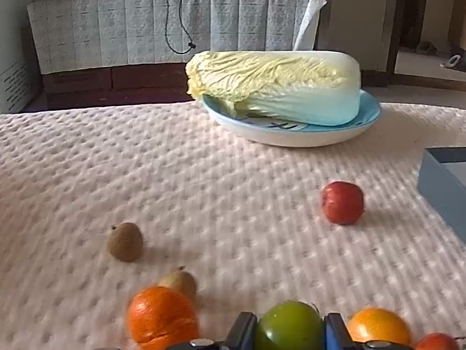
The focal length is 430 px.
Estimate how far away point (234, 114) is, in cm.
46.7
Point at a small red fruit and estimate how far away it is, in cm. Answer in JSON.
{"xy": [437, 347], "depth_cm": 20.6}
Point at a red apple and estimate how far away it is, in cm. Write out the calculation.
Position in the image: (342, 202)
Endpoints: (320, 203), (364, 203)
Apparent size = 364 - 320 = 44 px
True size ≈ 3.4 cm
Depth = focal length × true size / apparent size = 430 × 3.4 / 44 = 33.2 cm
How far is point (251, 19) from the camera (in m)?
1.596
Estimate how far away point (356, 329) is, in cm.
22.6
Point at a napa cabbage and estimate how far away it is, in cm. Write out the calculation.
Position in the image: (275, 85)
Endpoints: (188, 88), (360, 88)
Apparent size = 360 - 188 = 172 px
True size ≈ 19.2 cm
Depth = focal length × true size / apparent size = 430 × 19.2 / 172 = 48.0 cm
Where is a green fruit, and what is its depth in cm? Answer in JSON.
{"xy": [290, 349], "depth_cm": 13.4}
